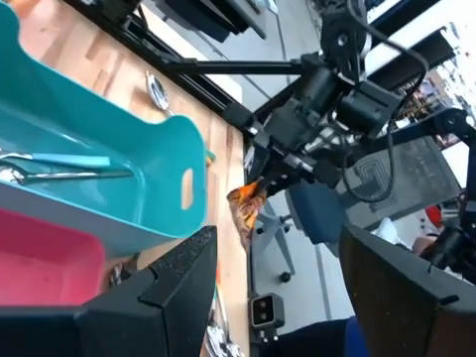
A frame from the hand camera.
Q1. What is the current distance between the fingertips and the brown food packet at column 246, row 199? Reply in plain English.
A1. Distance from the claw tips to the brown food packet at column 246, row 199 is estimated at 0.342 metres.

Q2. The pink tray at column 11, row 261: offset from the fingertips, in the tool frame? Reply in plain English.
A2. The hand-frame displacement from the fingertips to the pink tray at column 11, row 261 is 0.244 metres left, 0.123 metres down and 0.167 metres forward.

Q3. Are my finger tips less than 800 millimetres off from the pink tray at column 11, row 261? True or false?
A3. true

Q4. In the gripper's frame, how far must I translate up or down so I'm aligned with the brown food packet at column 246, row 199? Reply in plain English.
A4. The up/down move of the end effector in its own frame that lines it up with the brown food packet at column 246, row 199 is 0.122 metres down.

